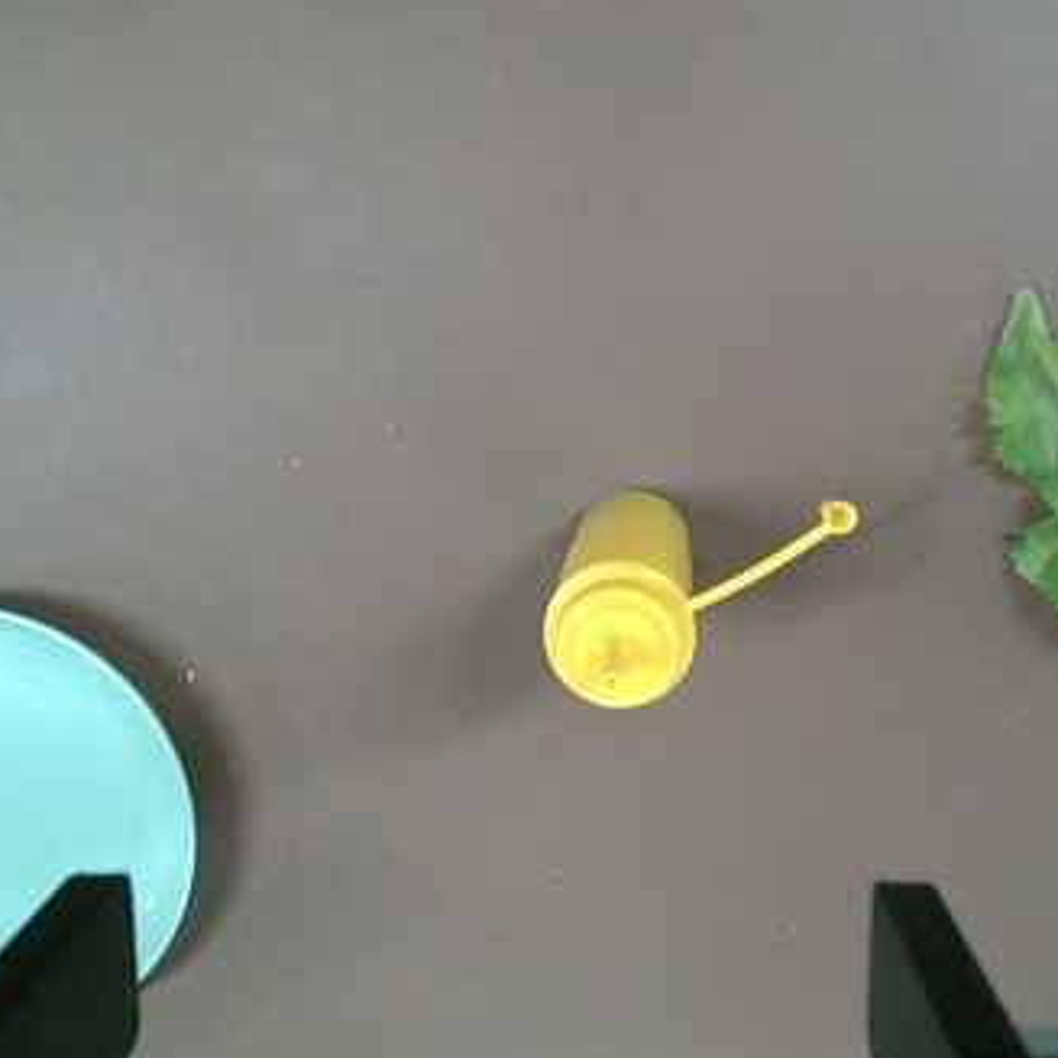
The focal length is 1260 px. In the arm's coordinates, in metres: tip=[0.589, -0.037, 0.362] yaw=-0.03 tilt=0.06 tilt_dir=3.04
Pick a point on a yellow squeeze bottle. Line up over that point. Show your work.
Yellow squeeze bottle: pixel (622, 613)
Going straight down, the gripper lands at: (601, 553)
Gap right in the picture ≈ 0.007 m
Gap up in the picture ≈ -0.013 m
Picture right, in the arm's axes = (cos(yaw), sin(yaw)) = (cos(-0.03), sin(-0.03)) = (1.000, -0.030)
Picture up, in the arm's axes = (-sin(yaw), cos(yaw)) = (0.030, 1.000)
Move = gap right * picture right + gap up * picture up = 0.007 * (1.000, -0.030) + (-0.013) * (0.030, 1.000) = (0.007, -0.013) m
New position = tip + move = (0.589, -0.037) + (0.007, -0.013) = (0.596, -0.050) m
Distance to move = sqrt(0.007^2 + (-0.013)^2) = 0.015 m
Lined up before the move (within 0.02 m)? 0.015 < 0.02, so yes
